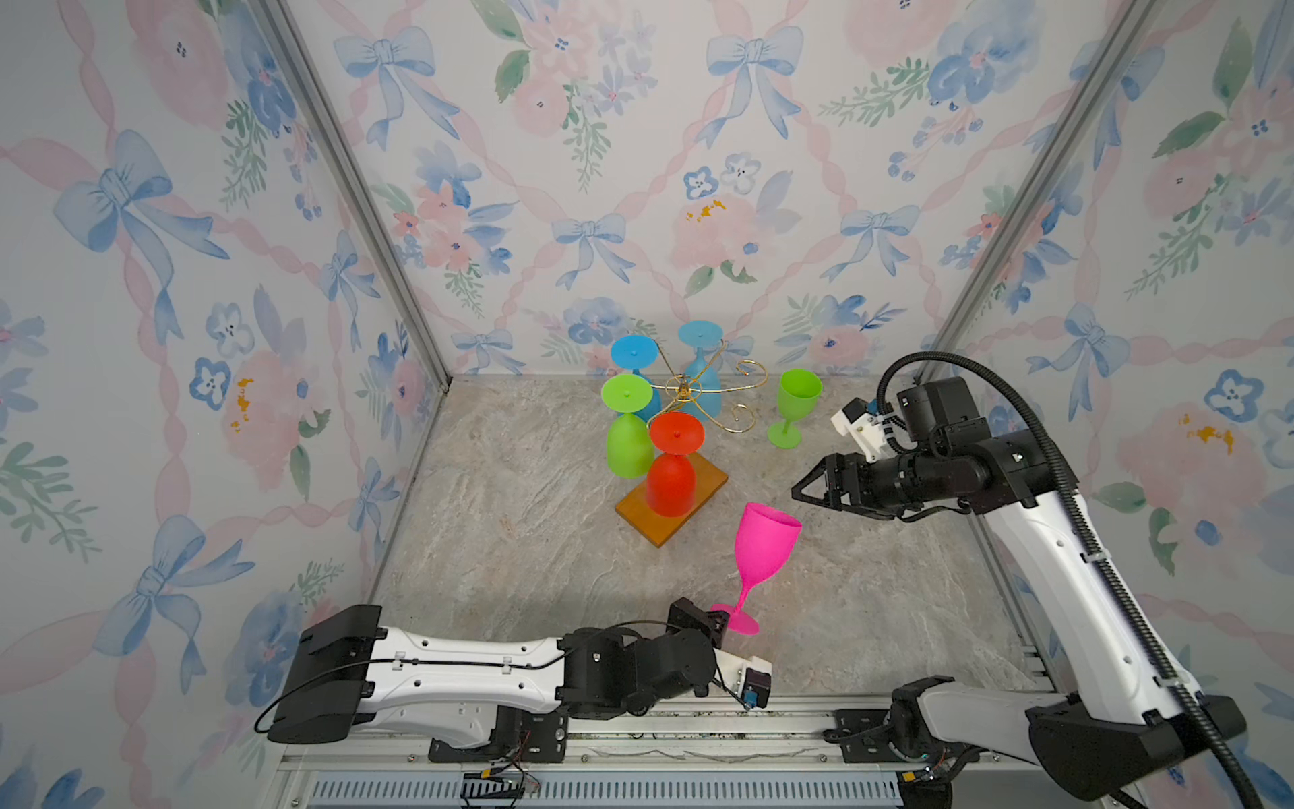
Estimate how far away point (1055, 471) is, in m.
0.448
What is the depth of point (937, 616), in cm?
87.8
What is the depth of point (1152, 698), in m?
0.380
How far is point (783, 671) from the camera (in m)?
0.823
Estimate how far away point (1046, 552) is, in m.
0.429
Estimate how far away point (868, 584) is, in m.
0.911
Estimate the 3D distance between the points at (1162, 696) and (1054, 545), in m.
0.123
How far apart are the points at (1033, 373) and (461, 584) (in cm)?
111.2
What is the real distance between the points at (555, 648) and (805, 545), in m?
0.591
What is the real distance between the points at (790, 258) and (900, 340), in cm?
36.8
